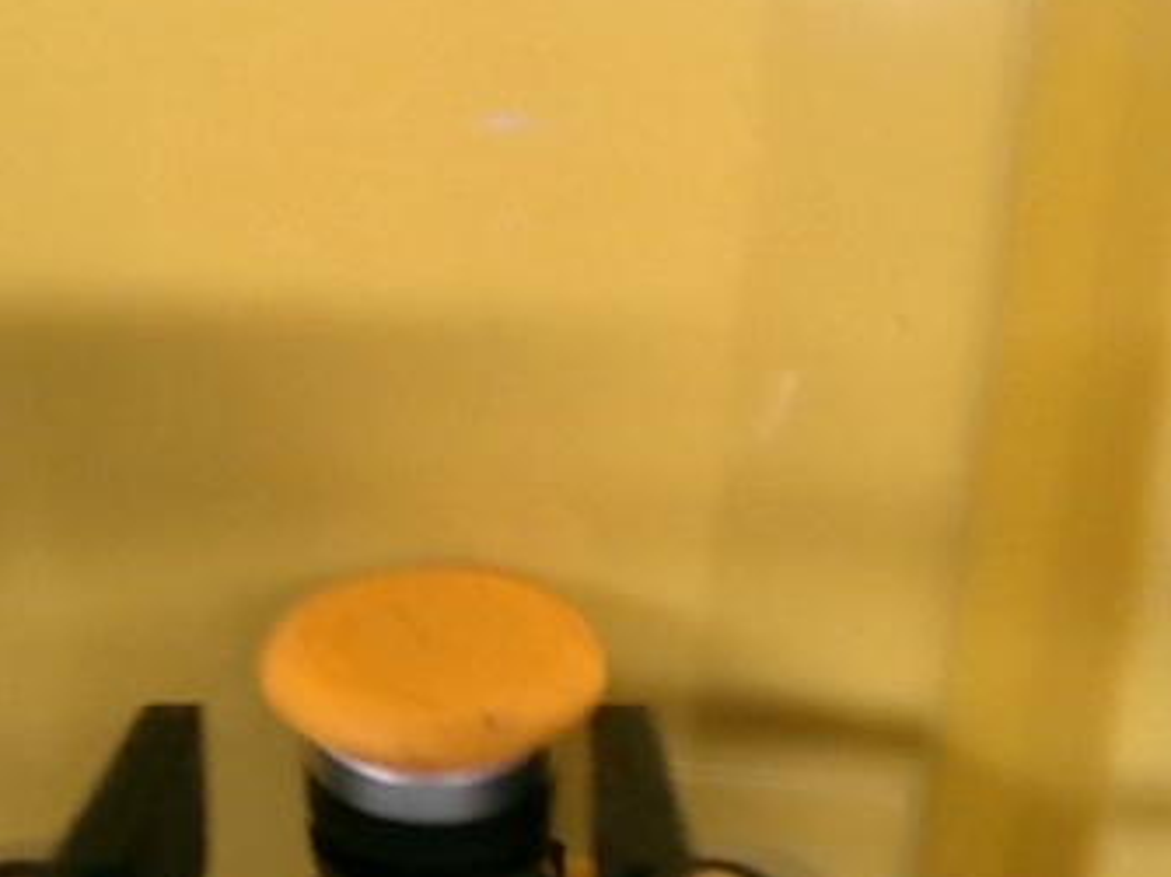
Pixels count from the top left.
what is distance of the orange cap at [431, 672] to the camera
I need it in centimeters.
15.3 centimeters
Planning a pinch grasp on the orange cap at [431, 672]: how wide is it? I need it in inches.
1.5 inches
